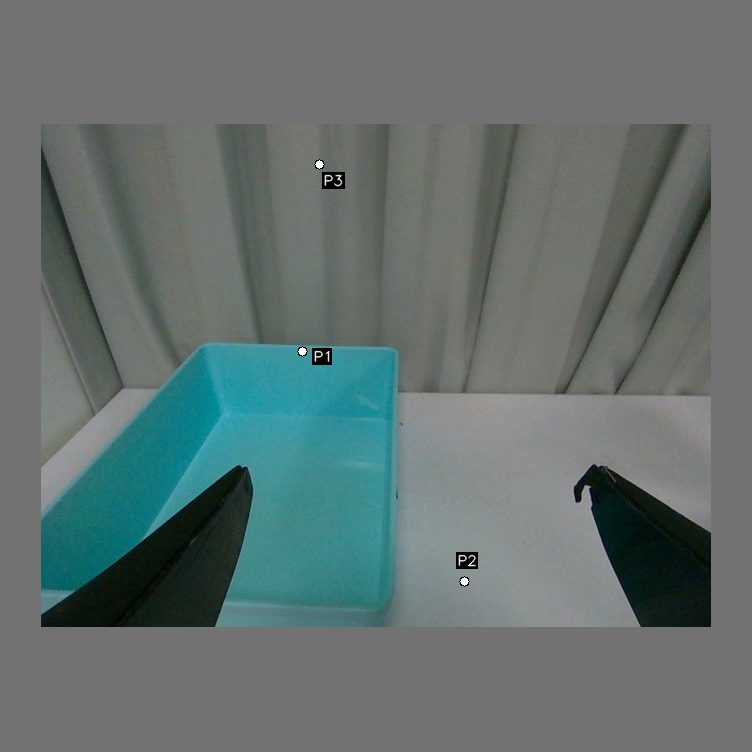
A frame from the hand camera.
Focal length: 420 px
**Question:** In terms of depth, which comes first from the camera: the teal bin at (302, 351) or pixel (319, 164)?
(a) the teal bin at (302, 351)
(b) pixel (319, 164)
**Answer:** b

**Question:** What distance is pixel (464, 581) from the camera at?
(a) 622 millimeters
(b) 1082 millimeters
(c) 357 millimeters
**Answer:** c

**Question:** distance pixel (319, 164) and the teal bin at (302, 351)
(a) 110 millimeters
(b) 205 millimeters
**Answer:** b

